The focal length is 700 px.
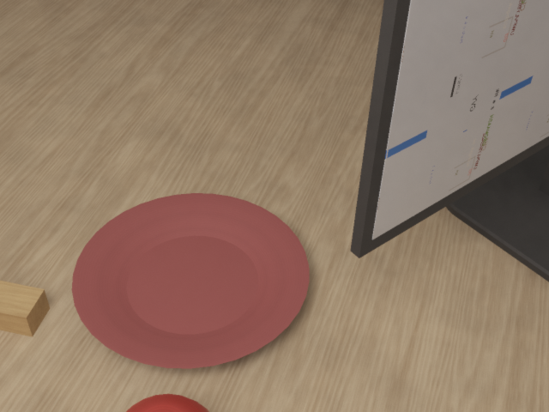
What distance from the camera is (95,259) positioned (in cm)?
56.4

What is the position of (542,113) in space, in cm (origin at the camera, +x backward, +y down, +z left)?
(-47.8, -6.3, -18.3)

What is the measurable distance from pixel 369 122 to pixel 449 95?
2.18 inches

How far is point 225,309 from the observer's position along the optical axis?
1.779 feet

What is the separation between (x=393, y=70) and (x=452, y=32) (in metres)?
0.041

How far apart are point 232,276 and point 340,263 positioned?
9.2 centimetres

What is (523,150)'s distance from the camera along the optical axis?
492 mm

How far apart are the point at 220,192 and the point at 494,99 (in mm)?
298

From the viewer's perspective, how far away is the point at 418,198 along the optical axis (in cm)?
43.0

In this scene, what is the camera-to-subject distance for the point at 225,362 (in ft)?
1.604

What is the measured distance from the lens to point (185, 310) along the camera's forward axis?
1.774 ft

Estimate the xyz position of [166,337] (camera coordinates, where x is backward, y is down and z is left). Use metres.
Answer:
(-0.517, 0.098, 0.080)

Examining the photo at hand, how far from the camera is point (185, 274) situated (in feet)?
1.866

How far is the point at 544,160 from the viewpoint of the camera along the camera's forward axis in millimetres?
682

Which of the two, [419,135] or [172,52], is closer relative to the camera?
[419,135]
